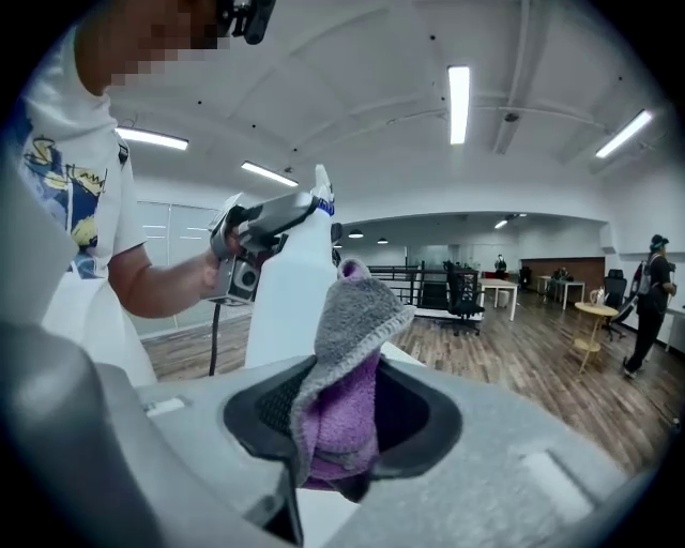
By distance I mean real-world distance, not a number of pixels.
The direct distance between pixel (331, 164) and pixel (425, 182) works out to 2.20 m.
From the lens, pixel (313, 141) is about 2.74 m away.
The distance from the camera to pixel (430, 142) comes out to 2.44 m.
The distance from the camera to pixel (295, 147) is 2.81 m.
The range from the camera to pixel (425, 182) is 2.82 m.
